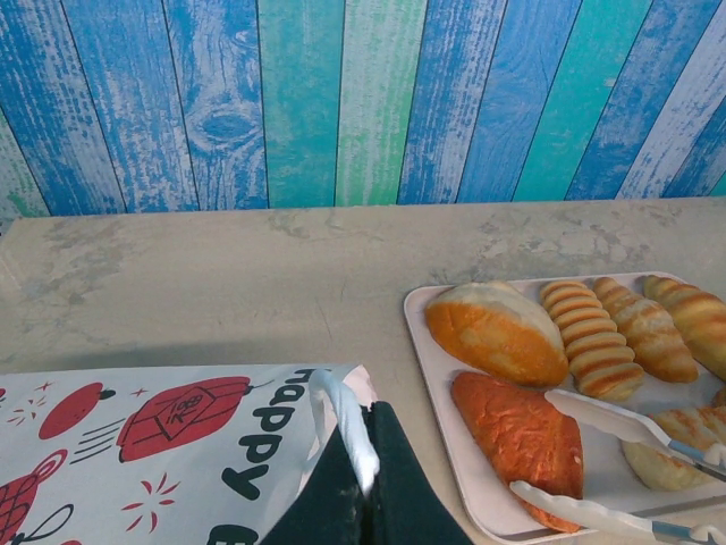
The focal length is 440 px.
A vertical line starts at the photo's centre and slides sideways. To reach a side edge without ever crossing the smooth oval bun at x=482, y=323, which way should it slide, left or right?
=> left
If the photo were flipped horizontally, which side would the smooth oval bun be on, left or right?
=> left
